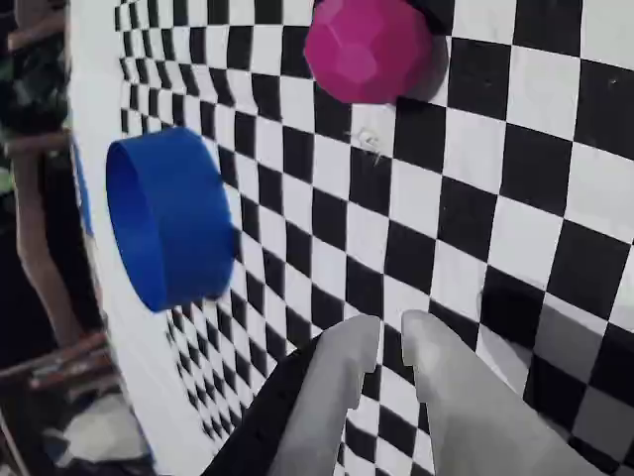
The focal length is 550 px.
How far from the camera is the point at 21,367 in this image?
1.058 meters

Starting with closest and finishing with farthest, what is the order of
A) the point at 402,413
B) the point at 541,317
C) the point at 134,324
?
the point at 541,317, the point at 402,413, the point at 134,324

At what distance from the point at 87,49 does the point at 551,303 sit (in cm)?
45.0

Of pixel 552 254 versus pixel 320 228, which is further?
pixel 320 228

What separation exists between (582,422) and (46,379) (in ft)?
4.283

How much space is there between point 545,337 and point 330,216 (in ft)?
0.302

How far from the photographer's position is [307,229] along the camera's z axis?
0.695 feet

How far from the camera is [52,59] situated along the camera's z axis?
2.723ft

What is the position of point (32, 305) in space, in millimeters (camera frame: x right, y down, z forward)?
(-718, 160, 988)

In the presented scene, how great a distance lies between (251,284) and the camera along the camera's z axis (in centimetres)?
26.6

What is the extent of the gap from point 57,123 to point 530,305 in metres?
0.980

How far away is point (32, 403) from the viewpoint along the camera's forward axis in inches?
44.59

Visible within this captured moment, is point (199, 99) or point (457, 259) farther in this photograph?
point (199, 99)

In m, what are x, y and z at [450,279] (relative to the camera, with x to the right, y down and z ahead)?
(0.028, 0.014, 0.161)

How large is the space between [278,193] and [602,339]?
0.143 meters

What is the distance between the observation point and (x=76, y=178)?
554 millimetres

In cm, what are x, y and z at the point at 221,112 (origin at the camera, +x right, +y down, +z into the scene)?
(-6.4, -5.7, 24.5)

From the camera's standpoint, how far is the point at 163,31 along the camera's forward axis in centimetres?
26.7

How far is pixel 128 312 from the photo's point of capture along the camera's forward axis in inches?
20.07

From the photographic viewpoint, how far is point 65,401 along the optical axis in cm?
120.1

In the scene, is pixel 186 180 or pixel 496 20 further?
pixel 186 180

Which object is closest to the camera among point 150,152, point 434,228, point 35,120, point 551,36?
point 551,36

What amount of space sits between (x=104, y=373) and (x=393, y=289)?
139.1 centimetres
